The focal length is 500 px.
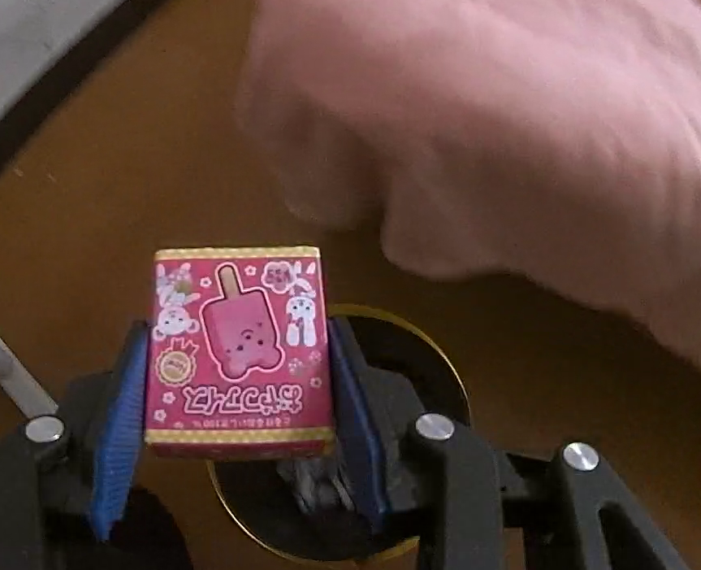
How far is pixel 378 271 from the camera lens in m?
0.731

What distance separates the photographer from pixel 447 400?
1.547 ft

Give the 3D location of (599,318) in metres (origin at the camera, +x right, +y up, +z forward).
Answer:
(0.387, -0.062, 0.702)

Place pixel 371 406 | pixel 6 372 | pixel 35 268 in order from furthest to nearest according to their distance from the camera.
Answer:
pixel 35 268, pixel 6 372, pixel 371 406

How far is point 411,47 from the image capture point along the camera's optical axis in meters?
0.339

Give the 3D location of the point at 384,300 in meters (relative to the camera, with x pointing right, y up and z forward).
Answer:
(0.049, -0.022, 0.717)

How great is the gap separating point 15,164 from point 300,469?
79.1 cm

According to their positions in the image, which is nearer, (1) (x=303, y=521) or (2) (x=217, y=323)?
(2) (x=217, y=323)

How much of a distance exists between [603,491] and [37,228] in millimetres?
919

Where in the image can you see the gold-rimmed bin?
[433, 355]

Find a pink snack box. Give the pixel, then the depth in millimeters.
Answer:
[237, 352], 105 millimeters

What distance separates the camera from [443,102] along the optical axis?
1.080ft

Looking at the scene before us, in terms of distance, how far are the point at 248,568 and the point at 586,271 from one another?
55.0cm

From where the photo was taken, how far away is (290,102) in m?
0.399

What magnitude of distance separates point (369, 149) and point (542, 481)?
0.332 metres

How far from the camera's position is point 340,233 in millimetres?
753

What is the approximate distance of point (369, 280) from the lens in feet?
2.385

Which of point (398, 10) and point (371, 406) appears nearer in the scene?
point (371, 406)

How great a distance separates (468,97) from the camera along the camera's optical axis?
325mm
